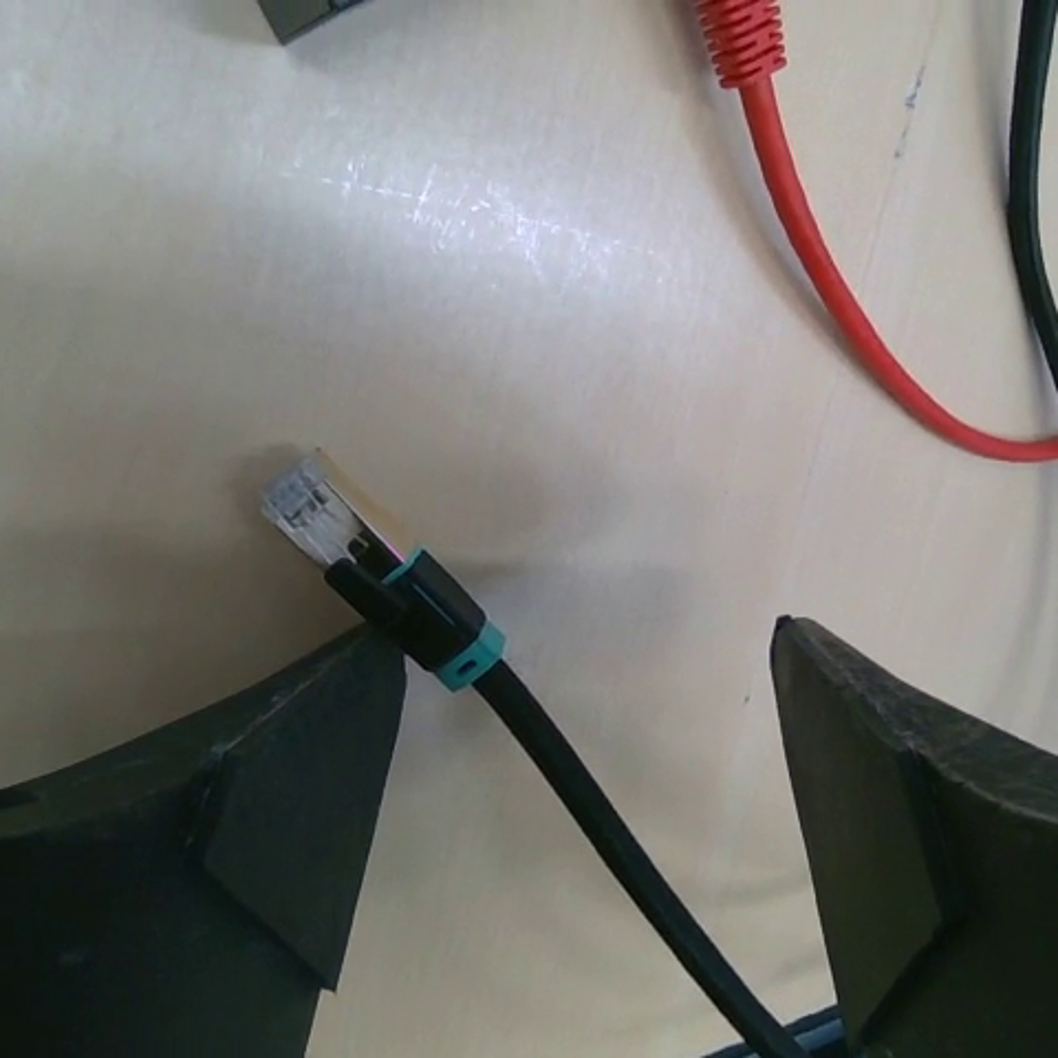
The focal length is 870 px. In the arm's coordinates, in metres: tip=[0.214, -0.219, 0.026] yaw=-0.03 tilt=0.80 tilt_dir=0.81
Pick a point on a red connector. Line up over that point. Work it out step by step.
Red connector: pixel (757, 65)
Spot straight below the gripper: (523, 596)
Offset right in the image ≈ 0.040 m
Offset up in the image ≈ 0.093 m
Image right, in the arm's axes = (cos(yaw), sin(yaw)) = (cos(-0.03), sin(-0.03)) = (1.000, -0.030)
Image up, in the arm's axes = (-sin(yaw), cos(yaw)) = (0.030, 1.000)
Move = offset right × image right + offset up × image up = 0.040 × (1.000, -0.030) + 0.093 × (0.030, 1.000) = (0.043, 0.092) m
Goal = tip + move = (0.214, -0.219) + (0.043, 0.092) = (0.257, -0.127) m
Distance to move = √(0.043² + 0.092²) = 0.102 m
Lined up to begin with (within 0.02 m)? 0.102 ≥ 0.02, so no
